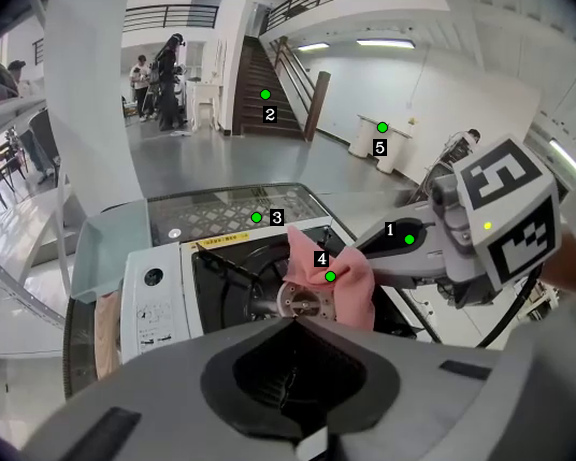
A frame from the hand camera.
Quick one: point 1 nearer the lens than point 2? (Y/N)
Y
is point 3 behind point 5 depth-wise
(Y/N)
N
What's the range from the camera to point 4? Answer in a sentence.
The camera is separated from point 4 by 0.156 m.
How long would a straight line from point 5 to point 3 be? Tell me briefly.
Straight-line distance, point 5 to point 3: 3.150 m.
